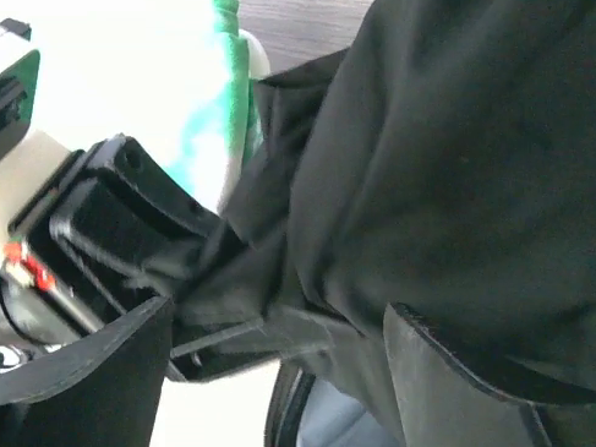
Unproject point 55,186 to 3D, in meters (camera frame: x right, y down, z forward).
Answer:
(-0.084, -0.013, 0.162)

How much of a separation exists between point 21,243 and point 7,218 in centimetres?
1.3

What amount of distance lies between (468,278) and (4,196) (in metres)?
0.16

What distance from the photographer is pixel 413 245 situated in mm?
177

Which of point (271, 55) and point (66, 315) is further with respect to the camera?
point (271, 55)

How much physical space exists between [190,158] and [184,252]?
0.401ft

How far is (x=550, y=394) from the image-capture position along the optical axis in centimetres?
7.0

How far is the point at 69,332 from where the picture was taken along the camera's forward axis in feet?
0.57

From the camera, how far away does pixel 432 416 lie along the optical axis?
0.314 ft

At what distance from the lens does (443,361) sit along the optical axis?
0.09 m

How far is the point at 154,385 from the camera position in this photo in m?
0.12

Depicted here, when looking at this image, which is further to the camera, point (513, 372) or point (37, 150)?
point (37, 150)

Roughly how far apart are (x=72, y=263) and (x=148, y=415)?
0.225 ft

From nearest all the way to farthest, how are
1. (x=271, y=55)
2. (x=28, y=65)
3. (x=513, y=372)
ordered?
1. (x=513, y=372)
2. (x=28, y=65)
3. (x=271, y=55)

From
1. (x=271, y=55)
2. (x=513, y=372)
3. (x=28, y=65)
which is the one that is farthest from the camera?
(x=271, y=55)

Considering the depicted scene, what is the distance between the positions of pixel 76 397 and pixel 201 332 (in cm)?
11.6

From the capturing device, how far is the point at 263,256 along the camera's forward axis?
0.595 feet

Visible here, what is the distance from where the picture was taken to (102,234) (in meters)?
0.15

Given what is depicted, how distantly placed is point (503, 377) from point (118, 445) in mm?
73

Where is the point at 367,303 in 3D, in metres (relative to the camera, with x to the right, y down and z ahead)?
(0.026, 0.030, 0.181)

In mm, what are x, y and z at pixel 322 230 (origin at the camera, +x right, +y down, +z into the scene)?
(9, 3, 183)

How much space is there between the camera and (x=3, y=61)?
134 mm

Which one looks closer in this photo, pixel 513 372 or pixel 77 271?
pixel 513 372
